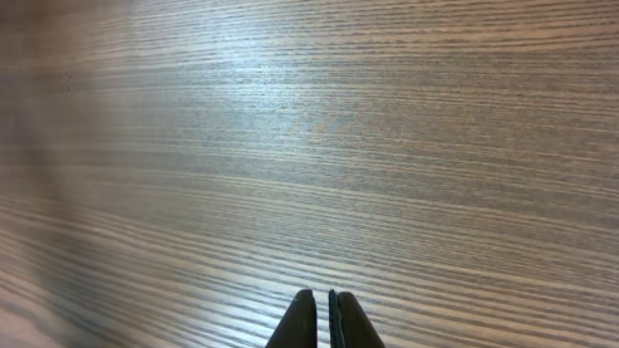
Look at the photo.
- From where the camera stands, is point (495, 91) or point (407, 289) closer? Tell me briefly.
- Of point (495, 91) and point (407, 289), the lower depth value goes to point (495, 91).
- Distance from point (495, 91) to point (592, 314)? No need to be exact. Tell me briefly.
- As the crow flies, point (592, 314) to point (495, 91) is 12 cm.
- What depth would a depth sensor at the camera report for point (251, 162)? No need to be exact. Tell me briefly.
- In camera coordinates, point (251, 162) has a depth of 28 cm.
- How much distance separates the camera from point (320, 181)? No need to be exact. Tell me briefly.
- From the lens, point (320, 181) is about 26 cm away.
